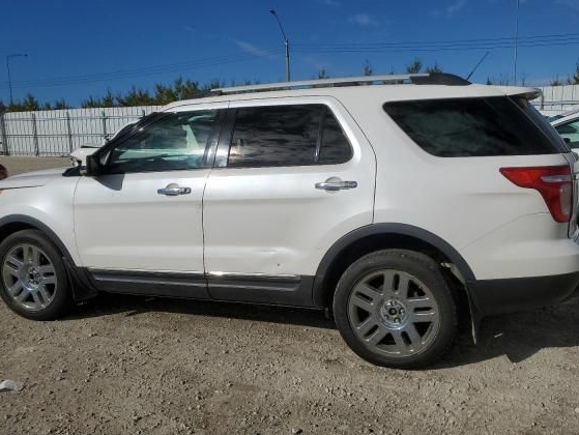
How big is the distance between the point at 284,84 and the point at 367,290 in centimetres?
166

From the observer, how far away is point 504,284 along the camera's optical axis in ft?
10.8

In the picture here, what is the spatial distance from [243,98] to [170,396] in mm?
2076

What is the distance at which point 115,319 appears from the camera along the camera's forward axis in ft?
15.2

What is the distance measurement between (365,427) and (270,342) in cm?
127

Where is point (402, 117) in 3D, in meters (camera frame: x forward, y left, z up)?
(3.56, -0.71, 0.63)

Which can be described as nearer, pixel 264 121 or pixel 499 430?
pixel 499 430

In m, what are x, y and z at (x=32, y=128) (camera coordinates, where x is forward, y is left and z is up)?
(27.44, 12.51, 4.31)

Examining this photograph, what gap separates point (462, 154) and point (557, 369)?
1497 millimetres

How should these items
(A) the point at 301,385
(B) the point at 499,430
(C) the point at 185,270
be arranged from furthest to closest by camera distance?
(C) the point at 185,270
(A) the point at 301,385
(B) the point at 499,430

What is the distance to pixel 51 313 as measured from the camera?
4.53 meters

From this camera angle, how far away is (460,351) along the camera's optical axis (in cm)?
382

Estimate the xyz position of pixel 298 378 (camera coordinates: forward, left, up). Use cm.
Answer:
(351, -6, -101)

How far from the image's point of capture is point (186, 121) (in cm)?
420

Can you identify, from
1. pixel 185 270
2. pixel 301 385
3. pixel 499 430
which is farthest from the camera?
pixel 185 270

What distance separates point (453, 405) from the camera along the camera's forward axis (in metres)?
3.13

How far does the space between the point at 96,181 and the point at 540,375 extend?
3358mm

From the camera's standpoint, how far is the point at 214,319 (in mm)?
4542

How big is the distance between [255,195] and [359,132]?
794 millimetres

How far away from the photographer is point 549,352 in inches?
149

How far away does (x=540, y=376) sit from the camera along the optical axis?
345 centimetres

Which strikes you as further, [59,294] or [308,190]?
[59,294]
